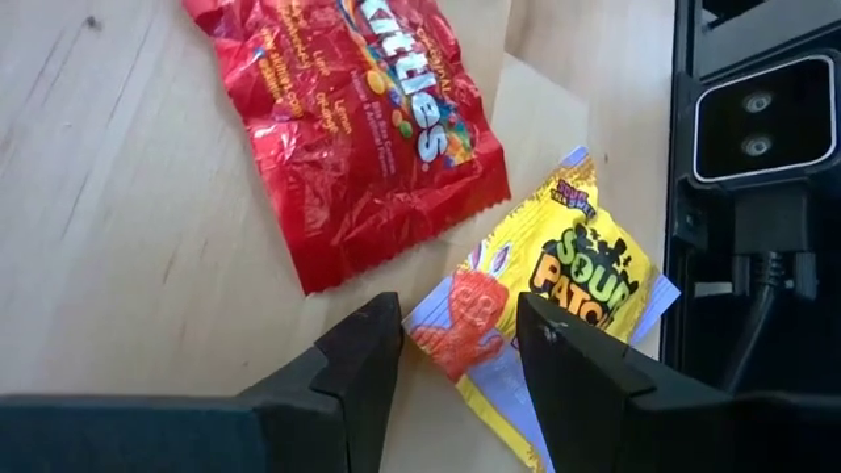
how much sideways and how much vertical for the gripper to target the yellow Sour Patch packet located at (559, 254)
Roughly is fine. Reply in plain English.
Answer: Adjust 0.03 m right and 0.01 m up.
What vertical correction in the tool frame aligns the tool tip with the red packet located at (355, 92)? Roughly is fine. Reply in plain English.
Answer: 0.05 m up relative to the gripper axis.
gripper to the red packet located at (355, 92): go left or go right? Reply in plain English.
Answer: For the red packet located at (355, 92), it's left.
